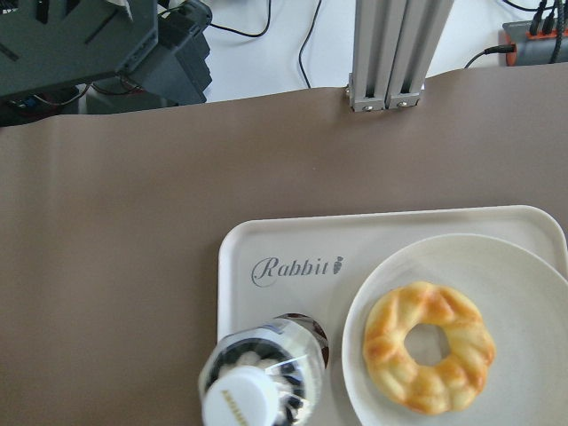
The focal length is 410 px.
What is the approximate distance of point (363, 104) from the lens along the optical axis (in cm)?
40.2

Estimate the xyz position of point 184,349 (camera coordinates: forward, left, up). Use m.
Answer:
(0.394, 0.097, -0.132)

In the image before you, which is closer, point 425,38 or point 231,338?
point 231,338

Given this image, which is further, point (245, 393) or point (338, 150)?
point (338, 150)

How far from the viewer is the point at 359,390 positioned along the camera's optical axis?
0.36m

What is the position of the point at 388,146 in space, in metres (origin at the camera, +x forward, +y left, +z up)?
(0.404, -0.102, 0.064)

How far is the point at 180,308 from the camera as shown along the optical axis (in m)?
0.40

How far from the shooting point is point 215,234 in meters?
0.41

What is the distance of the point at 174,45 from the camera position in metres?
0.47

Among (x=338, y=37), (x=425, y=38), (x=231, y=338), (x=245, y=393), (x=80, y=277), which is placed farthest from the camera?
(x=338, y=37)

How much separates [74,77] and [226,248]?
25.3 cm

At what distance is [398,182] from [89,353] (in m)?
0.35

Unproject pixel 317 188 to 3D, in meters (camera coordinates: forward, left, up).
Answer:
(0.406, -0.032, 0.023)

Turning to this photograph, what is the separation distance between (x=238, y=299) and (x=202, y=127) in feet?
0.61

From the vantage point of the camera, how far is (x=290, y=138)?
0.42 meters

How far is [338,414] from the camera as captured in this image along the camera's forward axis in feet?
1.19

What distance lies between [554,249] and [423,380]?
164mm

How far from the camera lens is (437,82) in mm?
410

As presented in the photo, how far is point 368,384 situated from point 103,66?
0.42 meters

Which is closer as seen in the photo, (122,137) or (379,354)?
(379,354)

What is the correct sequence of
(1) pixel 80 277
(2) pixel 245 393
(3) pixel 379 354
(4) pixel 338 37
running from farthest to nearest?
(4) pixel 338 37 > (1) pixel 80 277 > (3) pixel 379 354 > (2) pixel 245 393

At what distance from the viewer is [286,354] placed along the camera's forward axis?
0.24 m

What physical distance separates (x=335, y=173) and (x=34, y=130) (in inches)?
13.65
